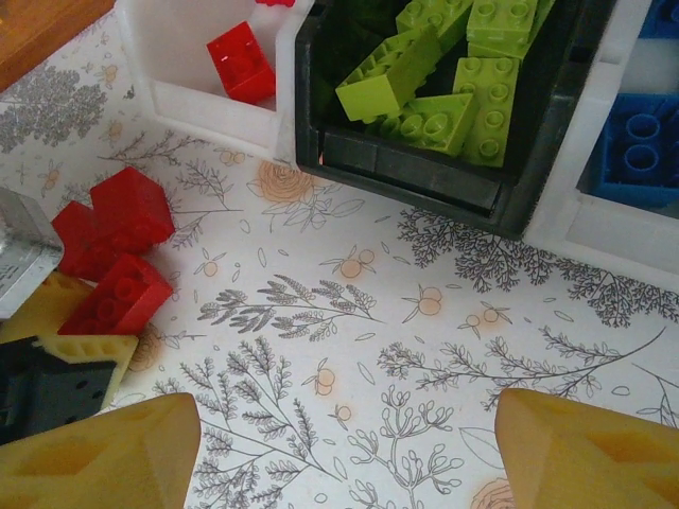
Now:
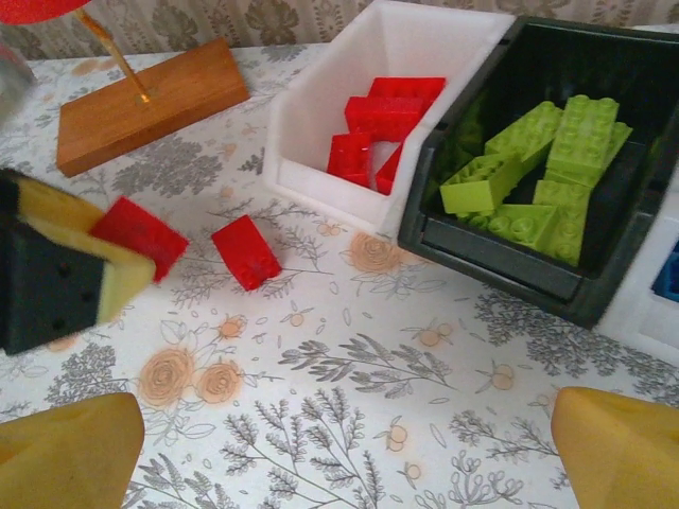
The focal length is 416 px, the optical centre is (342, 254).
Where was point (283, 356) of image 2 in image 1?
[202, 311]
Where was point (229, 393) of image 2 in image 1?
[153, 359]
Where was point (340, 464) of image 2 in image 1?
[271, 416]
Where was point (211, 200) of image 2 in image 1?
[101, 142]
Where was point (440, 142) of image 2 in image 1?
[317, 33]
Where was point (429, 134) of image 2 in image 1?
[302, 24]
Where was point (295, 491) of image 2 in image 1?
[231, 447]
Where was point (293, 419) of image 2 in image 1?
[220, 376]
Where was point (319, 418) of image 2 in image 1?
[246, 371]
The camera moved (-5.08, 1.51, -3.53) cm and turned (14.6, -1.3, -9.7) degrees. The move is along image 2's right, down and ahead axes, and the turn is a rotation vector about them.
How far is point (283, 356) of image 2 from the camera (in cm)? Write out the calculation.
Same point in image 1: (202, 311)
Lens distortion: small
With the camera's turn undone = (202, 311) rotated by (-14.6, 1.3, 9.7) degrees = (187, 398)
Disparity in x = 187 - 283 = -96 px
Pixels from centre = 187 - 342 = -155 px
Depth = (focal length * move right - pixels from centre * move ahead) / disparity = (416 * (-5.08) - (-155) * (-3.53)) / (-96) = (-2113.28 - 547.15) / (-96) = -2660.43 / (-96) = 27.7 cm
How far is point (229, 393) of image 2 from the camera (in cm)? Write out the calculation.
Same point in image 1: (153, 359)
Lens distortion: small
With the camera's turn undone = (153, 359) rotated by (-14.6, 1.3, 9.7) degrees = (122, 443)
Disparity in x = 122 - 229 = -107 px
Pixels from centre = 122 - 342 = -220 px
Depth = (focal length * move right - pixels from centre * move ahead) / disparity = (416 * (-5.08) - (-220) * (-3.53)) / (-107) = (-2113.28 - 776.6) / (-107) = -2889.88 / (-107) = 27.0 cm
